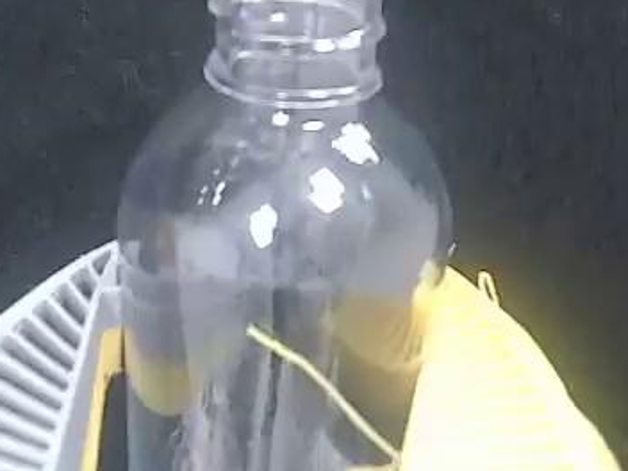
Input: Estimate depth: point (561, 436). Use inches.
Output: approx. 3.8 in
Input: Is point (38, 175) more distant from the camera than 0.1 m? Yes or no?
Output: yes
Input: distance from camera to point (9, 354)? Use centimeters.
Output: approx. 10.3 cm
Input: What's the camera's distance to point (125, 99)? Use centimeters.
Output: approx. 18.6 cm
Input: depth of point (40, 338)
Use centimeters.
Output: approx. 10.7 cm
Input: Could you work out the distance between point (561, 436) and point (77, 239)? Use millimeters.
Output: approx. 120 mm
